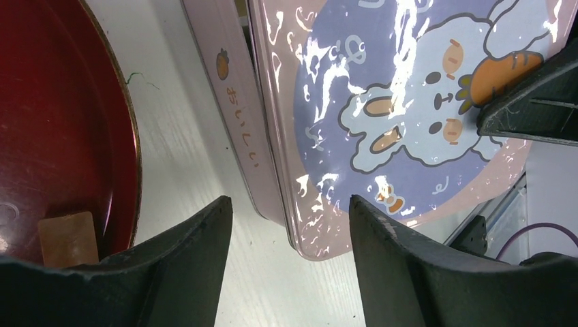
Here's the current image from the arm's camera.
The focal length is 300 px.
Q1. how much further forward from fingertips to the red plate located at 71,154
[millimeters]
A1. 20 mm in the pointing direction.

Q2. how much further forward from fingertips to the lid located at 384,71
[millimeters]
A2. 54 mm in the pointing direction.

Q3. Before grasping the lid located at 384,71, does the gripper need to go left?
A3. No.

Q4. If you want to line up with the red plate, is it a left or a right move?
A4. Left, I think.

